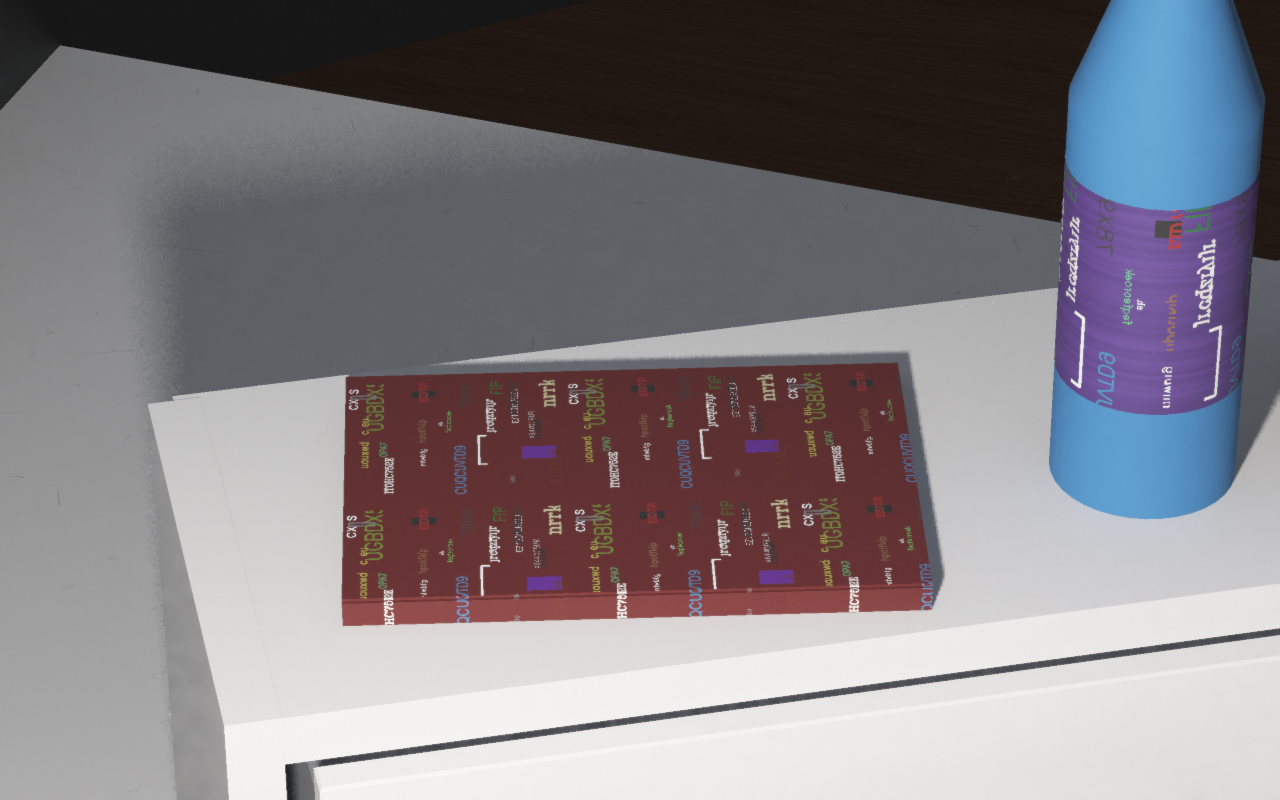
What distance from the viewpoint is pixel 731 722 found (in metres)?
1.447

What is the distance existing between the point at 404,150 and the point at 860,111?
4.427 ft

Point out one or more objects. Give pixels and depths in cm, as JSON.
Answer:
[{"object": "book", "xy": [630, 495], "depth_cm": 149.7}]

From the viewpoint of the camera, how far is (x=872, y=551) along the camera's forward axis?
4.826 ft

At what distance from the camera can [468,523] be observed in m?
1.484

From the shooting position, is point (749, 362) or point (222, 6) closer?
point (749, 362)

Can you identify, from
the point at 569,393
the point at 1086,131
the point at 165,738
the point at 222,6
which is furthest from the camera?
the point at 222,6

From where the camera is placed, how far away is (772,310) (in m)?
2.141

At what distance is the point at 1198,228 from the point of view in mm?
1442

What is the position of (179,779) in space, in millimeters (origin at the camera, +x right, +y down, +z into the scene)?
(-158, 131, 1626)

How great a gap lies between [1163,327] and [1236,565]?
81 mm

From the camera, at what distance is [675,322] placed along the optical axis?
6.997 ft

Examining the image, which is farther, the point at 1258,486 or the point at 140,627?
the point at 140,627

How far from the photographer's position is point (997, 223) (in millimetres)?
2202

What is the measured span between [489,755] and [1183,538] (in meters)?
0.234

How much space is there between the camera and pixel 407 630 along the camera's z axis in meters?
1.454

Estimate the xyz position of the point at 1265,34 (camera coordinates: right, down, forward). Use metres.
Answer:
(0.486, -0.284, 3.672)

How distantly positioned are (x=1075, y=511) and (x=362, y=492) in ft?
0.744
